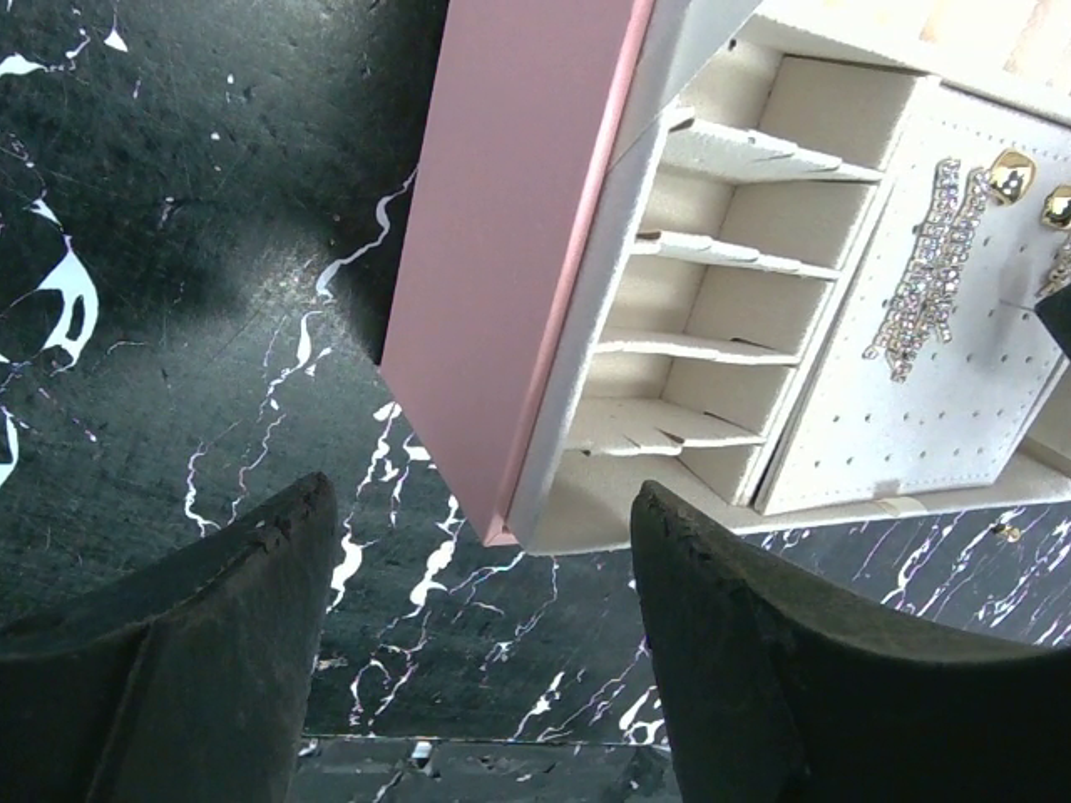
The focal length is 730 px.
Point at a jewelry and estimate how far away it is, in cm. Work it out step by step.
Pixel: (921, 301)
Opposite edges: (892, 381), (975, 169)
Apparent size = sqrt((975 - 892)^2 + (381 - 169)^2) = 228 px
Physical size ≈ 4.8 cm
Depth = focal length * physical size / apparent size = 730 * 4.8 / 228 = 15.4 cm
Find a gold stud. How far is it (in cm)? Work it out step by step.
Pixel: (1014, 168)
Opposite edges: (993, 198), (1026, 157)
Apparent size = sqrt((1026 - 993)^2 + (198 - 157)^2) = 53 px
Physical size ≈ 1.1 cm
Depth = focal length * physical size / apparent size = 730 * 1.1 / 53 = 15.2 cm
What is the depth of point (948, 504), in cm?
20.3
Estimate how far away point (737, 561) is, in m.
0.097
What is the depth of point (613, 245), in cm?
11.2
